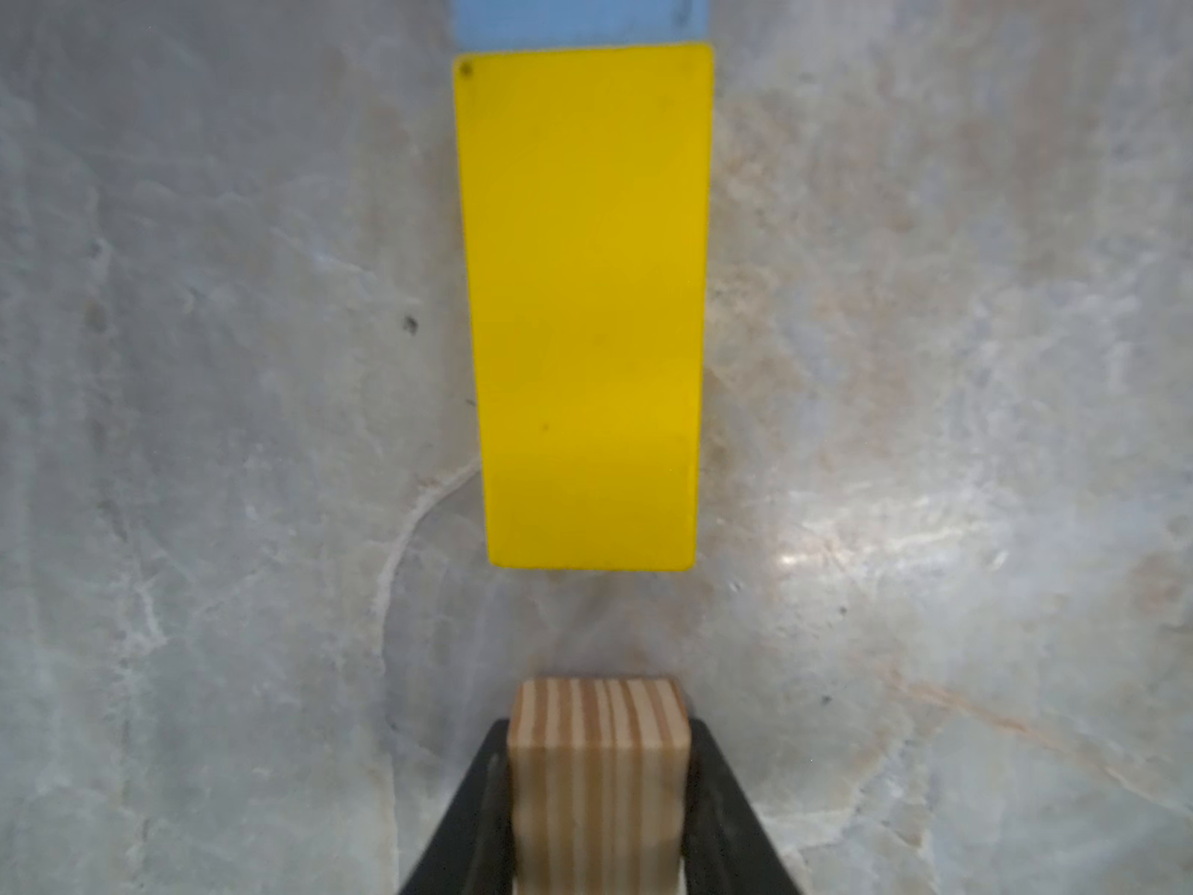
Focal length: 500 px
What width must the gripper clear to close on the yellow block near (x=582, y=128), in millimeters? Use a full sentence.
The width across the yellow block near (x=582, y=128) works out to 30 millimeters.

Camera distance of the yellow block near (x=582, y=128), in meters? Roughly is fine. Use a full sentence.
The yellow block near (x=582, y=128) is at a depth of 0.06 meters.

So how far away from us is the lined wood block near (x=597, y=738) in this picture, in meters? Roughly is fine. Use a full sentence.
The distance from the camera to the lined wood block near (x=597, y=738) is 0.08 meters.

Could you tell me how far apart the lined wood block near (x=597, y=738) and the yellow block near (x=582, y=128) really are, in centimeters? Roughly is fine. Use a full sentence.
Going straight from the lined wood block near (x=597, y=738) to the yellow block near (x=582, y=128) covers 8 centimeters.

